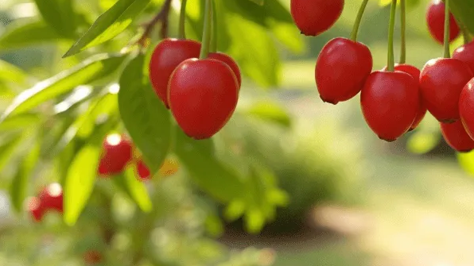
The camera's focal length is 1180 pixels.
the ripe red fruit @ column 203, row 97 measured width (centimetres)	1.5
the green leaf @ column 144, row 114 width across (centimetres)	1.3
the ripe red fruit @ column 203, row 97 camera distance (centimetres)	25.2
